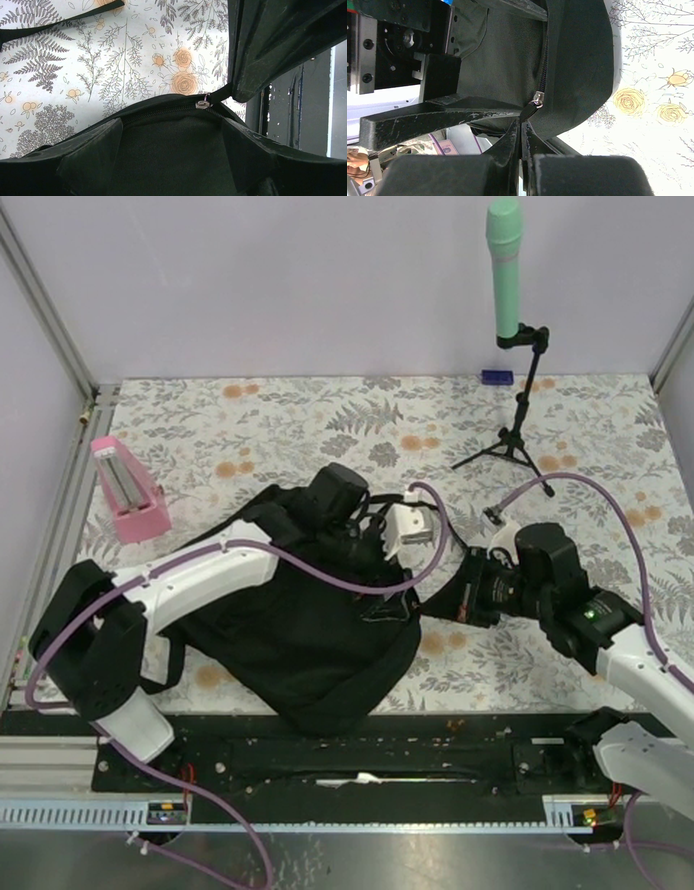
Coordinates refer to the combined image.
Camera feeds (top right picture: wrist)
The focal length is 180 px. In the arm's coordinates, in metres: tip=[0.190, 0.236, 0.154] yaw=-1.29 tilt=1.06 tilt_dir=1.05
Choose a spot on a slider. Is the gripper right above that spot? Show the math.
Slider: at (537, 97)
Spot straight below the gripper: (583, 106)
Error right in the picture ≈ 0.003 m
Error up in the picture ≈ 0.019 m
Picture right, in the arm's axes = (cos(yaw), sin(yaw)) = (cos(-1.29), sin(-1.29)) = (0.277, -0.961)
Picture up, in the arm's axes = (-sin(yaw), cos(yaw)) = (0.961, 0.277)
Move = error right × picture right + error up × picture up = 0.003 × (0.277, -0.961) + 0.019 × (0.961, 0.277) = (0.019, 0.002) m
Target = tip + move = (0.190, 0.236) + (0.019, 0.002) = (0.209, 0.238) m
Distance to move = √(0.019² + 0.002²) = 0.019 m
Lined up (within 0.02 m)? 0.019 < 0.02, so yes
